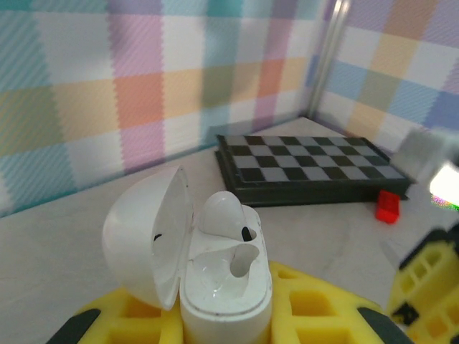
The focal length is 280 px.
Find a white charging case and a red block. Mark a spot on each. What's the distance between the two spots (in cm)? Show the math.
White charging case: at (224, 297), depth: about 5.7 cm
Red block: at (387, 206), depth: about 48.1 cm
Gap across the image: about 28.1 cm
Depth gap = 48.1 - 5.7 = 42.4 cm
Straight-line distance = sqrt(gap across the image^2 + depth gap^2) = sqrt(28.1^2 + 42.4^2) = 50.9 cm
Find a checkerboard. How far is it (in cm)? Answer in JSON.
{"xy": [308, 168], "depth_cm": 51.6}
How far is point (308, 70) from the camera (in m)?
0.80
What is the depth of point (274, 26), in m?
0.62
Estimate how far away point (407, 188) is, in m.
0.53
